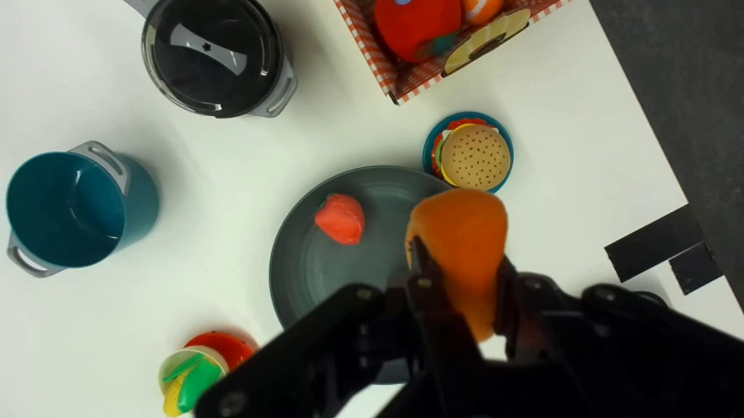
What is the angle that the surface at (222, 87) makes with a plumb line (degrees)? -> 78°
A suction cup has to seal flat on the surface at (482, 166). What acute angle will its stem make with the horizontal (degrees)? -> 83°
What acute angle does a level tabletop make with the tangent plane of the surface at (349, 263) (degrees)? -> 3°
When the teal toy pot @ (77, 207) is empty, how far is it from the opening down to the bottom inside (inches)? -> 3.0 in
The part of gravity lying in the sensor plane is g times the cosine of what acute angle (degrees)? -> 79°
